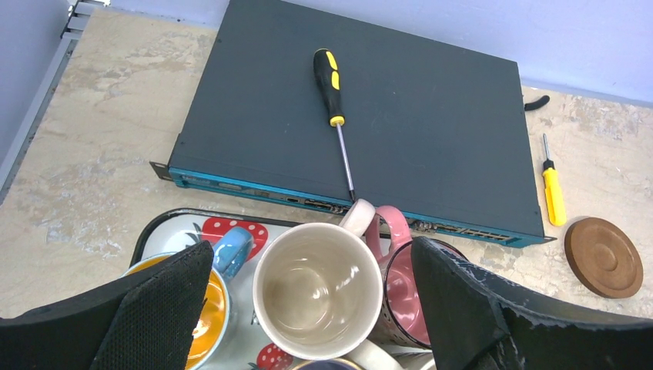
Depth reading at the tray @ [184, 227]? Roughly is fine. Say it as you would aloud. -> thirty-six centimetres
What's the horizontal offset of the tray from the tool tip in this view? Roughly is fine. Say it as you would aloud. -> left: fifteen centimetres
